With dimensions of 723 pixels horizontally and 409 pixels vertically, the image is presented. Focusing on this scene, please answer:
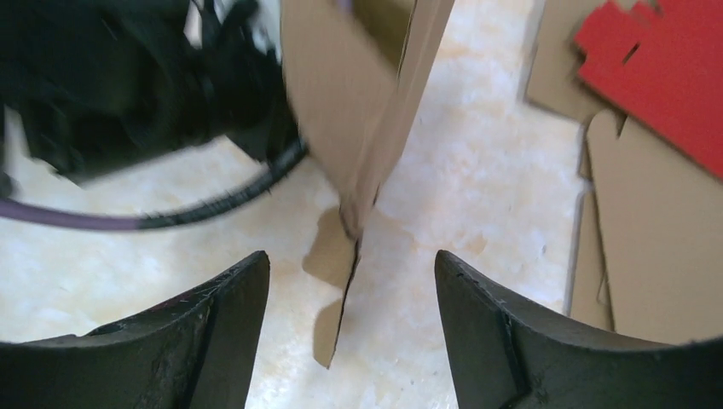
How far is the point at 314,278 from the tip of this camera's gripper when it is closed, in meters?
0.153

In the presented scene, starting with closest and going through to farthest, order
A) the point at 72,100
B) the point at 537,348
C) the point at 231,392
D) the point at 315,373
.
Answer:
1. the point at 537,348
2. the point at 231,392
3. the point at 72,100
4. the point at 315,373

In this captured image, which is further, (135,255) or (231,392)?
(135,255)

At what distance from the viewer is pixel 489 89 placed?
1.199 ft

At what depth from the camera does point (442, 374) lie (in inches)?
10.71

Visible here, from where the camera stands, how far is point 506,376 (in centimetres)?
8.0

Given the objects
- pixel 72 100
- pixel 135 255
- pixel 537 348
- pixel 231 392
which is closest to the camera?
pixel 537 348

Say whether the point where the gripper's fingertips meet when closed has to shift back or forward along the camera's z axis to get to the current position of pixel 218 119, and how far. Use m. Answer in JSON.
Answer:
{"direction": "forward", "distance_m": 0.062}

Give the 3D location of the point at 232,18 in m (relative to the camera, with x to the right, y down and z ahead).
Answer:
(-0.076, -0.111, 0.214)

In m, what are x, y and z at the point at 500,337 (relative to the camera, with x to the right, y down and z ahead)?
(0.031, 0.030, 0.083)

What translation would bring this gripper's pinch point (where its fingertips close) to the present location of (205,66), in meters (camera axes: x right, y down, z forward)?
(-0.081, -0.097, 0.050)

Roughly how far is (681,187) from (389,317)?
283mm

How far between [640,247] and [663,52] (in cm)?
20.7

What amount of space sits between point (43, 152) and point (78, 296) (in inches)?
6.48

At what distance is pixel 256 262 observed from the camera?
0.129 metres

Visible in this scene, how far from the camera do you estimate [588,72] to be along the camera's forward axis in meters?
0.345

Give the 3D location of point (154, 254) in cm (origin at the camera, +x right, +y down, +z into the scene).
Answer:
(-16.8, 3.8, 29.7)

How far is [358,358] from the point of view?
0.899 ft

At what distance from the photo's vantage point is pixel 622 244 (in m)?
0.299

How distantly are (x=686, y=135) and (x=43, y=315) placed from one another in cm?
56.2

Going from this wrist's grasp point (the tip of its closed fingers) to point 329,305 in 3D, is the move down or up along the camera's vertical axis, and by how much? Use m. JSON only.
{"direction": "down", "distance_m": 0.056}

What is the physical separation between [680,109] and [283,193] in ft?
1.232

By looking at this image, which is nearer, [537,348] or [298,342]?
[537,348]

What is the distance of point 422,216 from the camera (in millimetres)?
316

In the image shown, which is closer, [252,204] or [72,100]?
[72,100]

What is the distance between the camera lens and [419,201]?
321 millimetres

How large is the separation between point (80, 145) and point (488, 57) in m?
0.360
